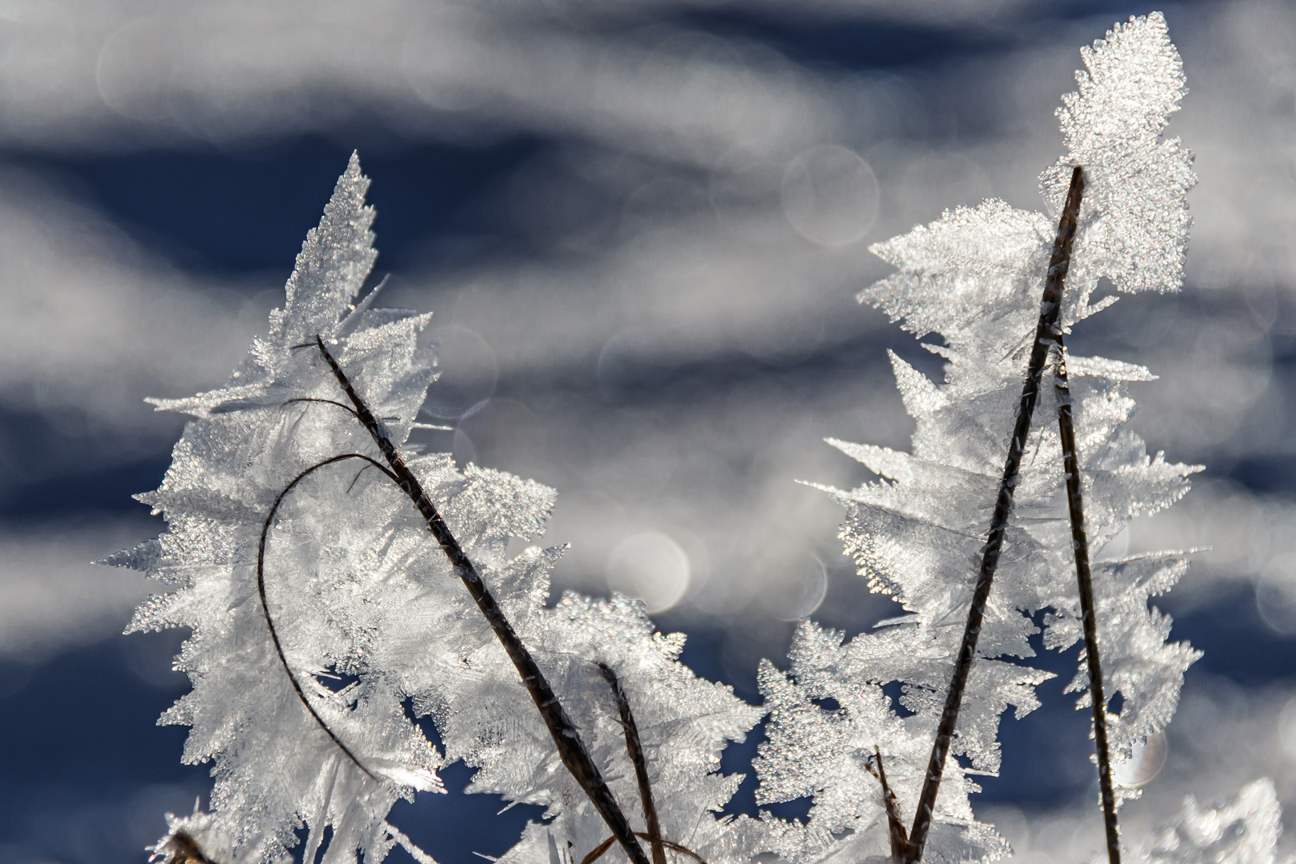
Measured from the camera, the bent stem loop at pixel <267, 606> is 8 cm away.
